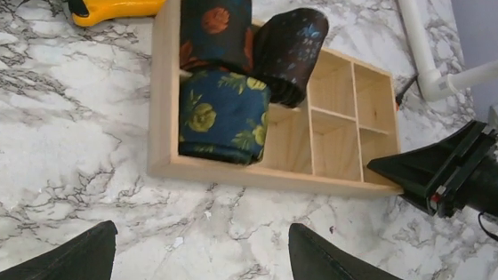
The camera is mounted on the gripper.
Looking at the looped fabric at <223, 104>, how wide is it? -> I'd put it at 2.8 inches.
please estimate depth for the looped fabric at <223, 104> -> Roughly 10.7 inches.
